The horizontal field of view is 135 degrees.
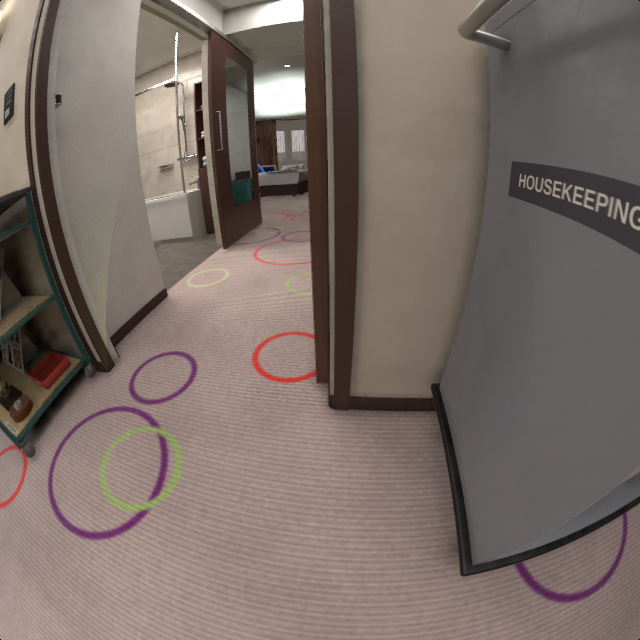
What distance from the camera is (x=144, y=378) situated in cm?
93.7

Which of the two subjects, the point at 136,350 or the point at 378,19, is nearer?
the point at 378,19

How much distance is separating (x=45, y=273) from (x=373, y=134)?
127.7 cm

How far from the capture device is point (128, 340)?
1158 millimetres

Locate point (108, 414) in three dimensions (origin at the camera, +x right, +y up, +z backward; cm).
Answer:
(-79.2, -35.4, -76.1)

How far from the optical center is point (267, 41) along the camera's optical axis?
166.6 centimetres

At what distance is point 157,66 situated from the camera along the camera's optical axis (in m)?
2.007

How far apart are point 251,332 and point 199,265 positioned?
1.146m

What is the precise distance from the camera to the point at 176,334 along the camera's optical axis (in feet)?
3.937

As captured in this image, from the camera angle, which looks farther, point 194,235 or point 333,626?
point 194,235

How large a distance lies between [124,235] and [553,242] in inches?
63.79

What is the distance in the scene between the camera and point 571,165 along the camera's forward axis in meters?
0.180

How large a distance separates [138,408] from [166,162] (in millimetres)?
3466

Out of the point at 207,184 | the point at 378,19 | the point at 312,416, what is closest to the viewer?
the point at 378,19

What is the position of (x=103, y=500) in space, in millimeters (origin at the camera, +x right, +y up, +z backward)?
(-629, -525, -486)

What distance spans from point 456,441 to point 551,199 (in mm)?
515

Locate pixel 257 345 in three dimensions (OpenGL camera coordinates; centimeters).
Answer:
(-26.3, -10.7, -112.3)

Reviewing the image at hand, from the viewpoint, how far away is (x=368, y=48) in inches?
12.79

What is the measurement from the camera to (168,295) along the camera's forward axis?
157.2 cm

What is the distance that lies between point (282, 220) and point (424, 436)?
312.3cm

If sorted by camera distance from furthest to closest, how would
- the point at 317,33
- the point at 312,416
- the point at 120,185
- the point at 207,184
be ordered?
the point at 207,184 > the point at 120,185 > the point at 312,416 > the point at 317,33

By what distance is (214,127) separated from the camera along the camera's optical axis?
1.720 meters

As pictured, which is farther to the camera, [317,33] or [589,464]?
[317,33]
